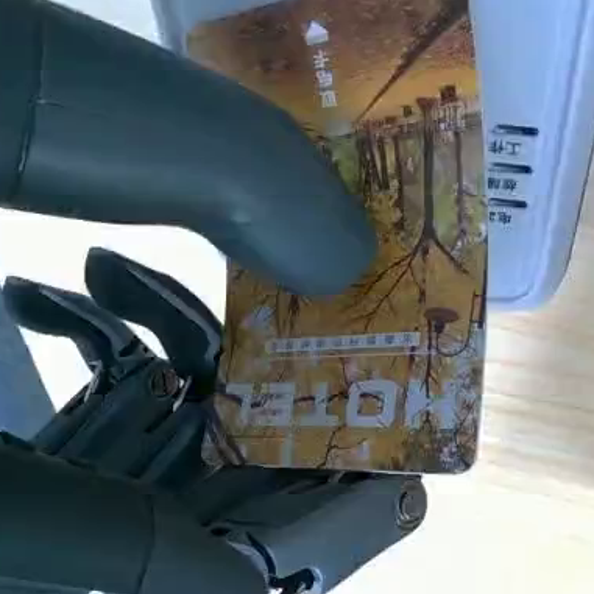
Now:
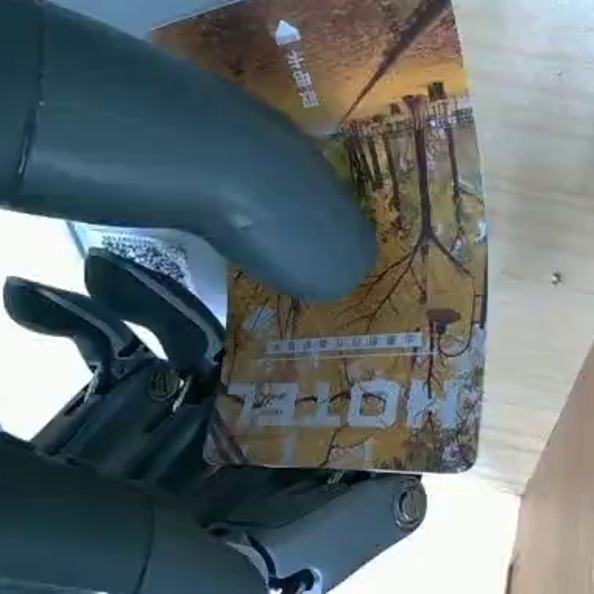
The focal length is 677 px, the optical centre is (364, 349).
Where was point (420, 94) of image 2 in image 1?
moved
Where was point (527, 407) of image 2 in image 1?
out of view
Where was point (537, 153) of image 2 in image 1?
out of view
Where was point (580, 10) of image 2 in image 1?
out of view
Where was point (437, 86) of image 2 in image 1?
moved
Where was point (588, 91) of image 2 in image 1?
out of view
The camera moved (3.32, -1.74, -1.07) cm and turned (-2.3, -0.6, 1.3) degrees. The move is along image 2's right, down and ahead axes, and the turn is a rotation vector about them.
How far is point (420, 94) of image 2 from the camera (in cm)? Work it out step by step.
Same point in image 1: it moved, so can't triangulate
Depth by eye ≈ 11.8 cm
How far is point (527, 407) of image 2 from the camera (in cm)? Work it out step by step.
Same point in image 1: out of view, so can't triangulate
Depth by eye ≈ 21.5 cm
